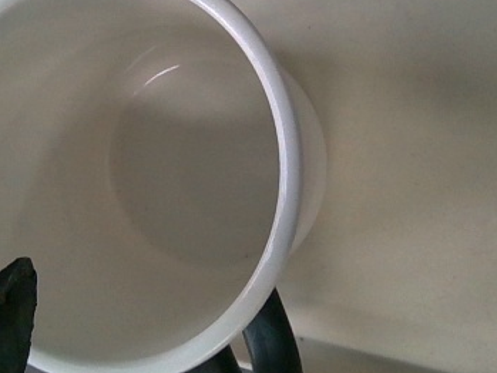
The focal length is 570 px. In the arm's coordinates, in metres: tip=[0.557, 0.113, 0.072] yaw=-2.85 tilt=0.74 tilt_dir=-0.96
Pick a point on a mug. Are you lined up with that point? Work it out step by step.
Mug: pixel (118, 137)
Going straight down, the gripper lands at: (283, 274)
Gap right in the image ≈ -0.077 m
Gap up in the image ≈ 0.046 m
Image right, in the arm's axes = (cos(yaw), sin(yaw)) = (cos(-2.85), sin(-2.85)) = (-0.958, -0.287)
Image up, in the arm's axes = (-sin(yaw), cos(yaw)) = (0.287, -0.958)
Move = gap right · image right + gap up · image up = -0.077 · (-0.958, -0.287) + 0.046 · (0.287, -0.958) = (0.087, -0.022) m
Goal = tip + move = (0.557, 0.113) + (0.087, -0.022) = (0.644, 0.091) m
Length of the move = √(0.087² + (-0.022)²) = 0.090 m
Lined up (within 0.02 m)? 0.090 ≥ 0.02, so no
